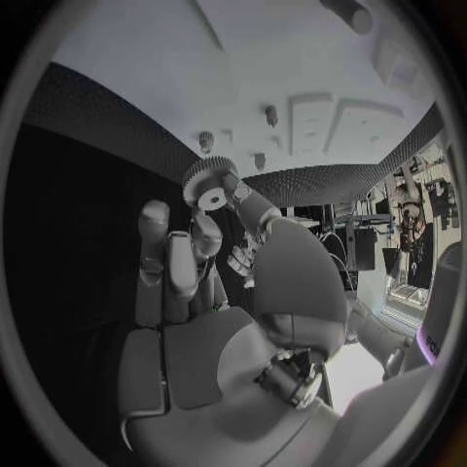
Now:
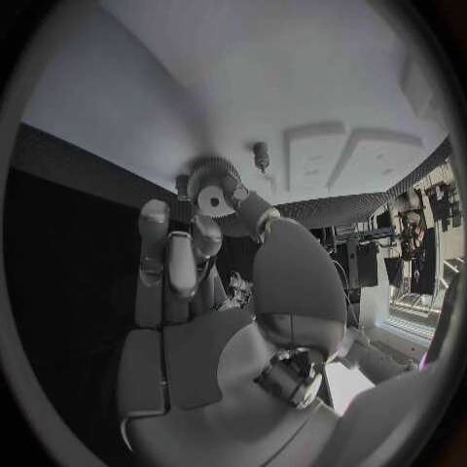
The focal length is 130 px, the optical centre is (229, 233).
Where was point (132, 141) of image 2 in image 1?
[171, 94]
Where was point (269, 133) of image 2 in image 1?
[275, 97]
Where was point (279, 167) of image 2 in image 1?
[285, 128]
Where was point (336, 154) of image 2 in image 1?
[328, 118]
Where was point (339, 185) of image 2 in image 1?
[334, 151]
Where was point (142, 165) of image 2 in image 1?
[172, 119]
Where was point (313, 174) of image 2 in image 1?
[312, 136]
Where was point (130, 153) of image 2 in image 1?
[166, 106]
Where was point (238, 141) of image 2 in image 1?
[255, 103]
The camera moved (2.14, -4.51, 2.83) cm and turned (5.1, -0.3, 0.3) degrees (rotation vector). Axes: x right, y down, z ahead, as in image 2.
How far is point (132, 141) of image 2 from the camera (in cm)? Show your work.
Match in image 1: (171, 94)
Lens distortion: too large to triangulate
Depth by eye ≈ 8.3 cm
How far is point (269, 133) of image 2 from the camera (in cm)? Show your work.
Match in image 1: (275, 97)
Lens distortion: too large to triangulate
Depth by eye ≈ 9.2 cm
